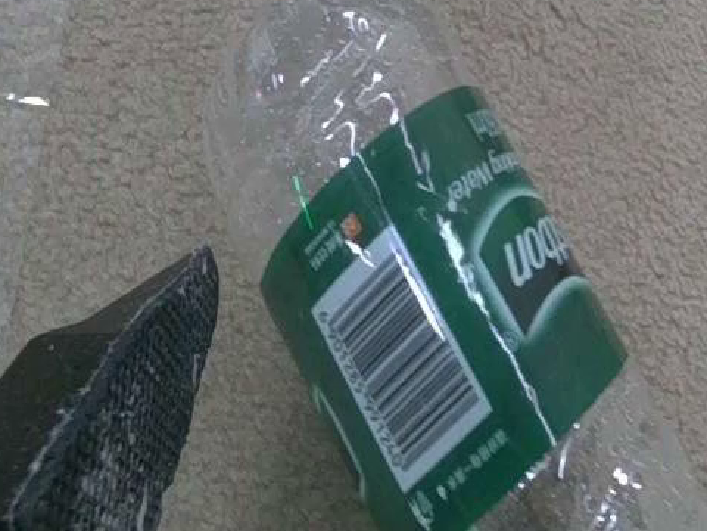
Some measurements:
In the depth comparison of point (254, 362) and point (603, 416), the closer one is point (603, 416).
distance from point (536, 134) to point (457, 514) is roughly one hundred twenty-eight millimetres
Relative to the camera, point (516, 182) sits at a depth of one hundred forty-three millimetres.
The range from the camera to point (654, 316) is two hundred eight millimetres.
